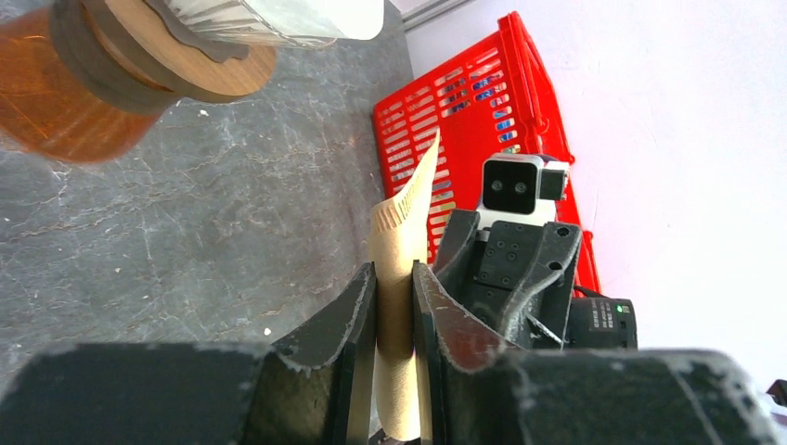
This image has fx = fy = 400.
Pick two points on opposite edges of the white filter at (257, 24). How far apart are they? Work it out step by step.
Physical size ≈ 8.8 cm
Endpoints: (185, 24), (381, 24)
Size in the image = 381 - 185 = 196 px
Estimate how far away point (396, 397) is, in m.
0.133
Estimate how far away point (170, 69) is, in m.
0.173
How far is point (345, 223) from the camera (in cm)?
50.2
